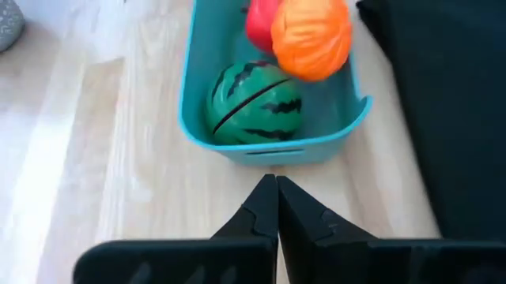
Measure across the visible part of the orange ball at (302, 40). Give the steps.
Actual size ~ 4.3 cm
Edges: (273, 40), (350, 40)
Apparent size = 350 - 273 = 77 px
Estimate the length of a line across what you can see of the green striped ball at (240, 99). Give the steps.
Actual size ~ 5.5 cm
Edges: (206, 102), (300, 96)
Apparent size = sqrt((300 - 206)**2 + (102 - 96)**2) = 94 px
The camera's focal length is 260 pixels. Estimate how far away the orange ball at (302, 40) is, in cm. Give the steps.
Depth = focal length * actual size / apparent size = 260 * 4.3 / 77 = 14.5 cm
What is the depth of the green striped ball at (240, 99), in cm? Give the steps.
Depth = focal length * actual size / apparent size = 260 * 5.5 / 94 = 15.2 cm
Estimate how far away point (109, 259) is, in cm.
3.6
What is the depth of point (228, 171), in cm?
19.0
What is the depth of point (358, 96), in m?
0.14
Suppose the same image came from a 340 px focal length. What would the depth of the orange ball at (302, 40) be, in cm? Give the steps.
Depth = focal length * actual size / apparent size = 340 * 4.3 / 77 = 19.0 cm
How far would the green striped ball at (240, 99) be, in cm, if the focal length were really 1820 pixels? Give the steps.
Depth = focal length * actual size / apparent size = 1820 * 5.5 / 94 = 106.5 cm
